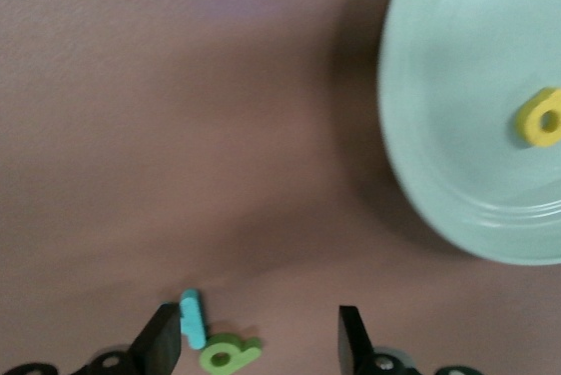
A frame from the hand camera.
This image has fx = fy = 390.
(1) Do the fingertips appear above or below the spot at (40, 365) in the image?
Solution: above
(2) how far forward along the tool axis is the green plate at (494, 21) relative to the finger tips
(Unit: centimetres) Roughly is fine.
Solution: 2
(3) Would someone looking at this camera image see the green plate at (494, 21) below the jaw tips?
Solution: no
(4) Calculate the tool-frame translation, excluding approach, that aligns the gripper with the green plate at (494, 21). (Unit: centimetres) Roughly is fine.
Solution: 10 right, then 13 up
